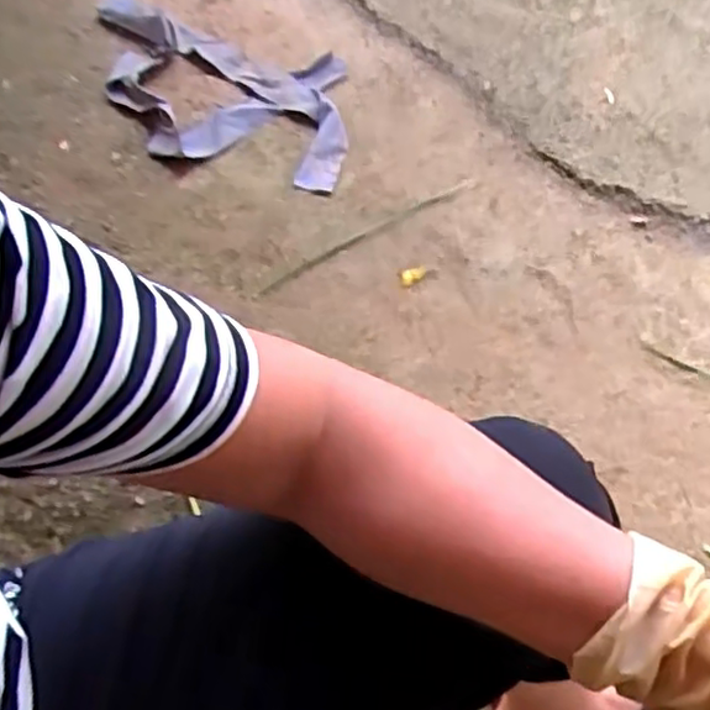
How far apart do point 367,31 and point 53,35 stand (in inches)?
16.97

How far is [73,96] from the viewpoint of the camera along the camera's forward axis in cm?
107.2

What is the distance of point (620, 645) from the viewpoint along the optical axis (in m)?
0.330

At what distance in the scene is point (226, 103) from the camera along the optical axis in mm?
1050

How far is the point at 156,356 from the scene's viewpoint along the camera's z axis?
29.4 cm

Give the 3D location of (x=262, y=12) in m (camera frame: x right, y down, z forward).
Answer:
(-0.138, -0.508, 1.204)

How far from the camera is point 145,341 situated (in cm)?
29.1

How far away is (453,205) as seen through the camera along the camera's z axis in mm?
996

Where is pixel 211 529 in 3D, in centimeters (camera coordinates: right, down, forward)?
(-8.2, 9.9, 46.7)

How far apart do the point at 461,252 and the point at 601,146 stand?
288mm

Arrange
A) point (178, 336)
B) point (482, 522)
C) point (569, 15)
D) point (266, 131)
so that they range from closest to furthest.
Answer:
point (178, 336), point (482, 522), point (266, 131), point (569, 15)

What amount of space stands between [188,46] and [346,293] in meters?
0.461

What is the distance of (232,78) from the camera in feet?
3.554

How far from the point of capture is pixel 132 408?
11.44 inches

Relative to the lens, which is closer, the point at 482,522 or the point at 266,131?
the point at 482,522

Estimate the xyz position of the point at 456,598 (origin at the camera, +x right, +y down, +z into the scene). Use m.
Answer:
(0.045, 0.107, 0.363)

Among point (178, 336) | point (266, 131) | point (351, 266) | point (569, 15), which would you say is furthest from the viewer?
point (569, 15)

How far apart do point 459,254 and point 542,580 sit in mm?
651

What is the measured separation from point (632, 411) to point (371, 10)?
0.689 m

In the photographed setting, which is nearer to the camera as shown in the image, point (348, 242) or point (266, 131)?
point (348, 242)

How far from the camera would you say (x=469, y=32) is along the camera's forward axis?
45.34 inches

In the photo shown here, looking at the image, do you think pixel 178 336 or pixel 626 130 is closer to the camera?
pixel 178 336

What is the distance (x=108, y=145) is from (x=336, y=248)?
0.334 m
